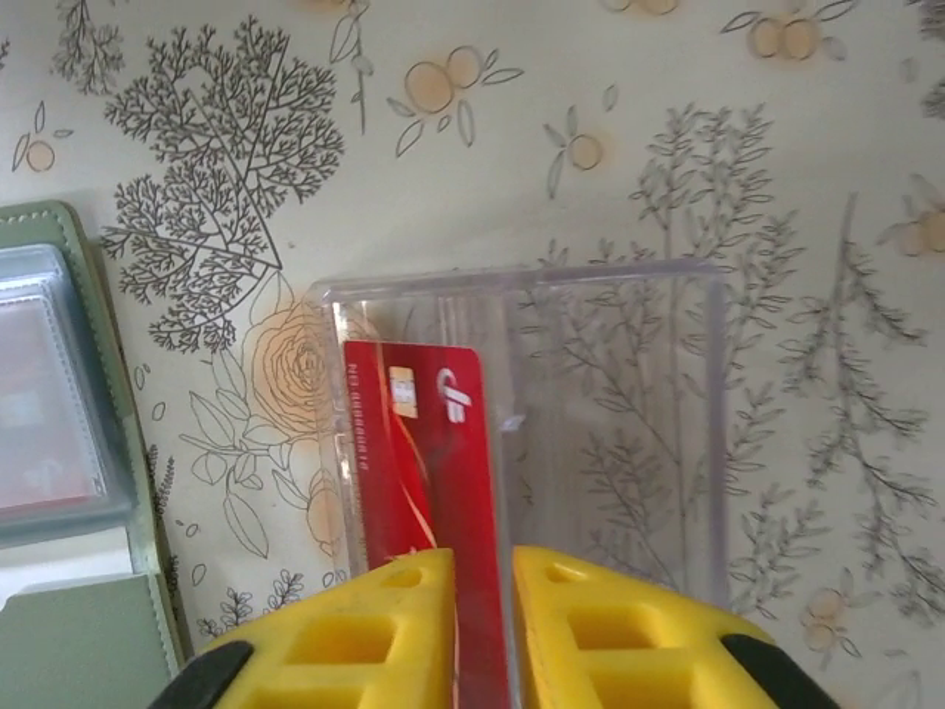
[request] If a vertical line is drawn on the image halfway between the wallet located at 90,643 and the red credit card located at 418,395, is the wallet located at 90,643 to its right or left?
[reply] left
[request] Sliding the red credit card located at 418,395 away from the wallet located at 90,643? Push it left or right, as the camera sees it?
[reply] right
